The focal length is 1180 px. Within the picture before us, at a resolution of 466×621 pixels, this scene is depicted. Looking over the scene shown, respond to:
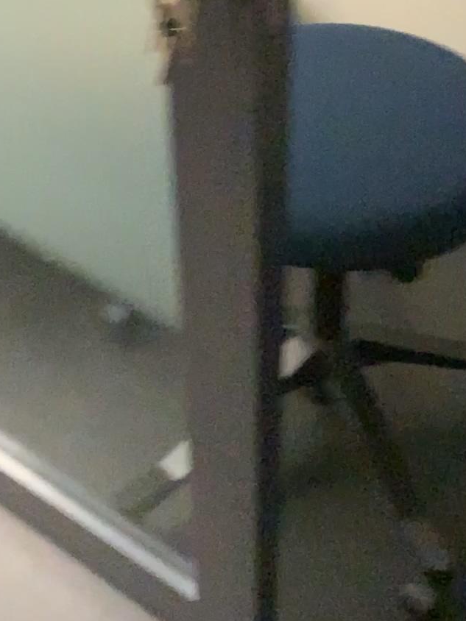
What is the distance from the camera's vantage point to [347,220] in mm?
1192

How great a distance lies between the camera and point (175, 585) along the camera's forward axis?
1426mm

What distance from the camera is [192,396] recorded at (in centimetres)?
111

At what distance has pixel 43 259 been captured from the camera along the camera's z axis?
6.06 feet

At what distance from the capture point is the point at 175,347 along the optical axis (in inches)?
43.7

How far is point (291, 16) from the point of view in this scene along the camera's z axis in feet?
2.77

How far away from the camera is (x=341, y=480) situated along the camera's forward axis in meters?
1.61

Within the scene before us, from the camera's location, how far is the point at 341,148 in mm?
1260

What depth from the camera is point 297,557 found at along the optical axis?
1514 mm
